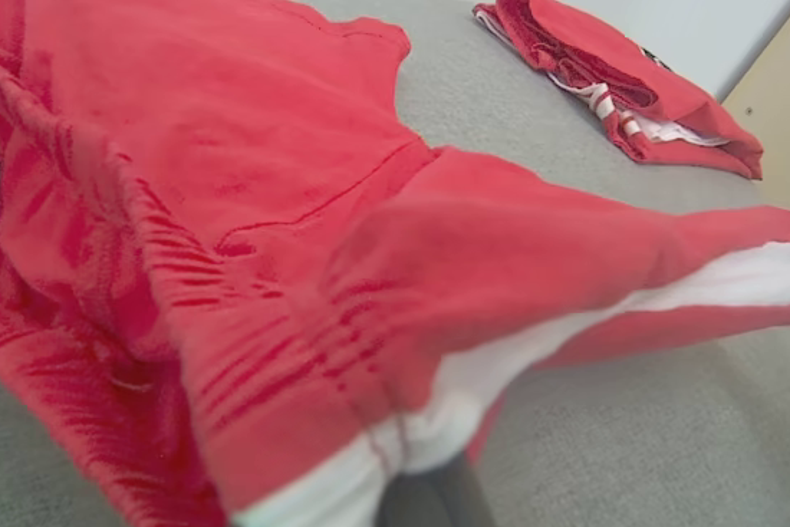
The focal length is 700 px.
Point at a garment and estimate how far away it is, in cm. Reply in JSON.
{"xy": [671, 125], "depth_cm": 46.8}
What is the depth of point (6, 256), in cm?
16.9
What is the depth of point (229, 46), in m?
0.298
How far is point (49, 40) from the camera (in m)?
0.217
